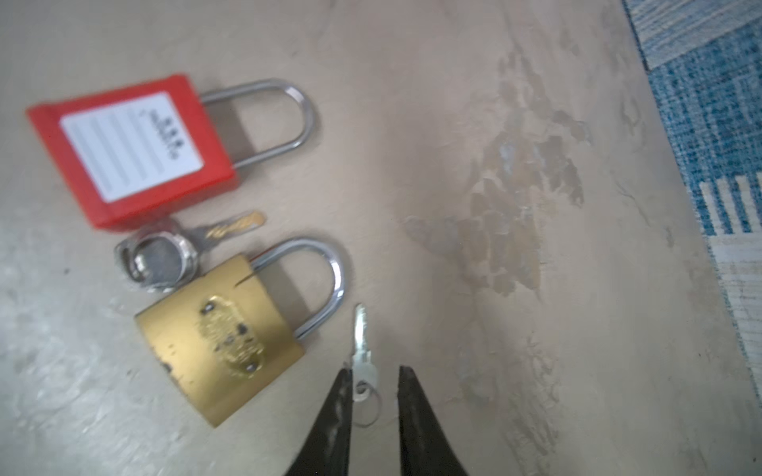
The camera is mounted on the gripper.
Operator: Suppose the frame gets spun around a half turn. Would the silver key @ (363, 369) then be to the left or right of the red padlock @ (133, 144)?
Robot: Left
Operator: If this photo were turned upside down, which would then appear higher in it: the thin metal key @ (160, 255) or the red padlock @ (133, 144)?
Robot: The thin metal key
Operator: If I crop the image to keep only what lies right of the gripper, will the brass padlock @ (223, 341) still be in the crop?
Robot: No
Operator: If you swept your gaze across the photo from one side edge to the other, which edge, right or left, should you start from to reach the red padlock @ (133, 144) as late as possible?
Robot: Right
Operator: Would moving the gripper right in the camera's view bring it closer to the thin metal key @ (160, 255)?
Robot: No
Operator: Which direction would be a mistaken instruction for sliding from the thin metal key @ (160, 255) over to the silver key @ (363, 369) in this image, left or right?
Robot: Left
